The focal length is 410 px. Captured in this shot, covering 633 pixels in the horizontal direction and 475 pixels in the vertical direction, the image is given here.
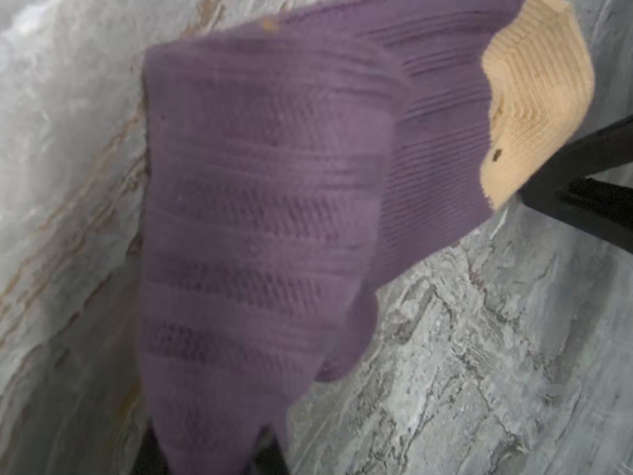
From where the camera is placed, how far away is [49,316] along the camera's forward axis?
0.079 metres

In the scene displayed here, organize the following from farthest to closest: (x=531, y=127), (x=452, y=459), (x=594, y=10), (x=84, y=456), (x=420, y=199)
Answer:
(x=452, y=459) → (x=594, y=10) → (x=531, y=127) → (x=420, y=199) → (x=84, y=456)

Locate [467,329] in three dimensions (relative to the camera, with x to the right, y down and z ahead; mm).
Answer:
(62, 36, 208)

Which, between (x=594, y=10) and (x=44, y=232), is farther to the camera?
(x=594, y=10)

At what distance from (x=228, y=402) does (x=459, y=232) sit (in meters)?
0.126

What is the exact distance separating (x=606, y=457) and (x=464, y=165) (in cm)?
36.3

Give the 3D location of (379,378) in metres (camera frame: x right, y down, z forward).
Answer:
(0.021, 0.049, 0.172)

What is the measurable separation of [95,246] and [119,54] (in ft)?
0.130

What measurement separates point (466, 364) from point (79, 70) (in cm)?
20.1

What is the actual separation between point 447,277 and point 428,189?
0.052 meters

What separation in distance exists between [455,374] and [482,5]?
0.145 m

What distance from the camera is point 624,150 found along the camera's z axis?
16.3 cm

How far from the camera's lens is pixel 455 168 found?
0.153 meters

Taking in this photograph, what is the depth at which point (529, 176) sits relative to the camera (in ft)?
0.603

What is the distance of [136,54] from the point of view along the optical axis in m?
0.076

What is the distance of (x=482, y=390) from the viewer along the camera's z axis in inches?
9.26

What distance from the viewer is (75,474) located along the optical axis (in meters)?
0.094

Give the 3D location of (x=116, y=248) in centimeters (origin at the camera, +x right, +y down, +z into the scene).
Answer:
(-4.5, 0.3, 8.5)

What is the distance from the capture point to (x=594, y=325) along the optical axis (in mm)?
317

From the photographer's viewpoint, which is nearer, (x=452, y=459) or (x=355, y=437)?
(x=355, y=437)

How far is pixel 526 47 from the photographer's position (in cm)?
15.5

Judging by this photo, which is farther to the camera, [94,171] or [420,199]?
[420,199]

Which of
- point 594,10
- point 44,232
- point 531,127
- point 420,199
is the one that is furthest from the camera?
point 594,10
